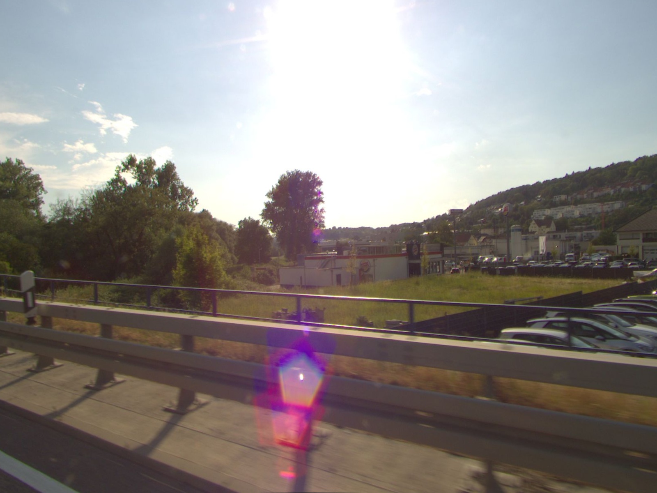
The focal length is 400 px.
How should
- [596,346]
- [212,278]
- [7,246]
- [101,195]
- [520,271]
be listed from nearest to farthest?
[596,346]
[212,278]
[7,246]
[520,271]
[101,195]

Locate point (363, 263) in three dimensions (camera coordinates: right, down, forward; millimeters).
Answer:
(4901, 2437, 57852)

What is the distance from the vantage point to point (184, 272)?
50.8ft

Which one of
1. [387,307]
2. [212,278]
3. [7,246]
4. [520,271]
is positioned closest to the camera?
[212,278]

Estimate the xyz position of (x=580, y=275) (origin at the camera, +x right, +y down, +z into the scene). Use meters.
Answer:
(34.83, 3.92, 57.56)

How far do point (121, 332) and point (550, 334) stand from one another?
42.3 ft

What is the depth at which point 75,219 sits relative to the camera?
250 feet

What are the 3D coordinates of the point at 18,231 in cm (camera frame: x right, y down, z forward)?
(-5024, -239, 6298)

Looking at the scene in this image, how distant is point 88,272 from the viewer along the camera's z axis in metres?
69.5

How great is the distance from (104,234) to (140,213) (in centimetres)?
1089

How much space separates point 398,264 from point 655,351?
48683 mm

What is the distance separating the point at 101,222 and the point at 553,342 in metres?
71.7

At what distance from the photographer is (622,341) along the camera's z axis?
46.8ft

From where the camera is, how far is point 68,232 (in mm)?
65735

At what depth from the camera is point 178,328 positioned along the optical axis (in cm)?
2216

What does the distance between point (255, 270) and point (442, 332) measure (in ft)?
188

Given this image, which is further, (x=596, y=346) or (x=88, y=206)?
(x=88, y=206)

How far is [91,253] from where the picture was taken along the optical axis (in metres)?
72.8

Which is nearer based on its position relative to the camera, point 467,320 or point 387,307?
point 467,320

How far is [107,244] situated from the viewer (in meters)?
75.2

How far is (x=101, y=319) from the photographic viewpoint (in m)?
4.26

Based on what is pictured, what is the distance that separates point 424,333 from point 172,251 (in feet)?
135

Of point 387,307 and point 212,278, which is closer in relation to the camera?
point 212,278
